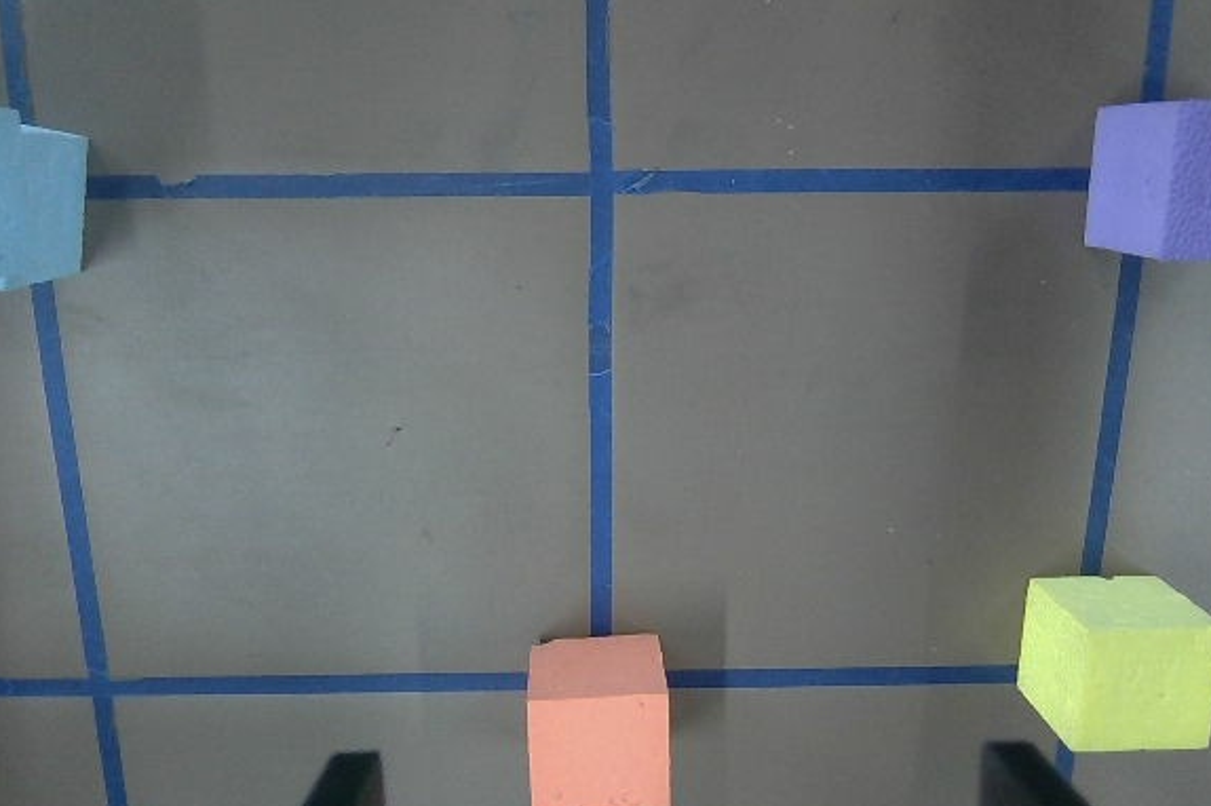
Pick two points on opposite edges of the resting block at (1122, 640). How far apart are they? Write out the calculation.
Real size ≈ 8.0 cm
Opposite edges: (1122, 577), (1122, 750)
Size in the image = 750 - 577 = 173 px
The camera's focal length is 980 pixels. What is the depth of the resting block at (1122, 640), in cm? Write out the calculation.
Distance from the camera = focal length * real size / size in the image = 980 * 8.0 / 173 = 45.3 cm
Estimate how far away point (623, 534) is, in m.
0.47
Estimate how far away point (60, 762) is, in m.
0.49
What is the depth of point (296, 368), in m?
0.44
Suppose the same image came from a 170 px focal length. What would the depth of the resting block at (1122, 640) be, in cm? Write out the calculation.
Distance from the camera = focal length * real size / size in the image = 170 * 8.0 / 173 = 7.9 cm
